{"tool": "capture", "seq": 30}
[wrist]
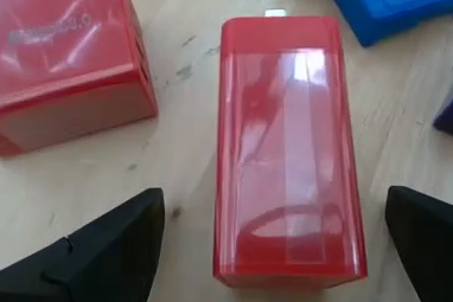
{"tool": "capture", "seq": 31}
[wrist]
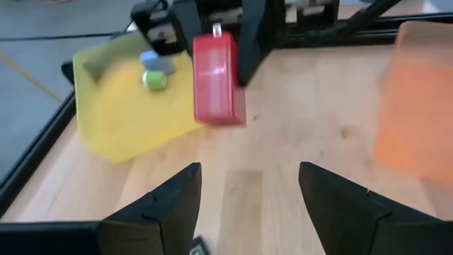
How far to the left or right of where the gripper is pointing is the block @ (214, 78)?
1.9 centimeters to the left
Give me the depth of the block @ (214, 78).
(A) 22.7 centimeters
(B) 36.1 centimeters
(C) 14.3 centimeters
(C) 14.3 centimeters
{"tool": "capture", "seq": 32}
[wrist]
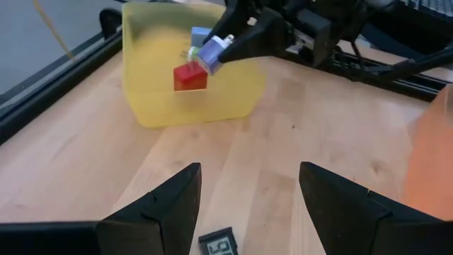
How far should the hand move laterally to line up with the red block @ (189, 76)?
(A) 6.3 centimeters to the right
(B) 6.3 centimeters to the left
(B) 6.3 centimeters to the left
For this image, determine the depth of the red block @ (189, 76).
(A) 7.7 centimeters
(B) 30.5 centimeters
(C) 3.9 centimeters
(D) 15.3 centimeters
(B) 30.5 centimeters
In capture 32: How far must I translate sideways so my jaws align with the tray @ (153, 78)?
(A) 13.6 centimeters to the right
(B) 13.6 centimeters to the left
(B) 13.6 centimeters to the left
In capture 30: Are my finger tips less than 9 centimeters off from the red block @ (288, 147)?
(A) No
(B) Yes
(B) Yes
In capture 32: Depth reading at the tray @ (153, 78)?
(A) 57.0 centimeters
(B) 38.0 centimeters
(B) 38.0 centimeters
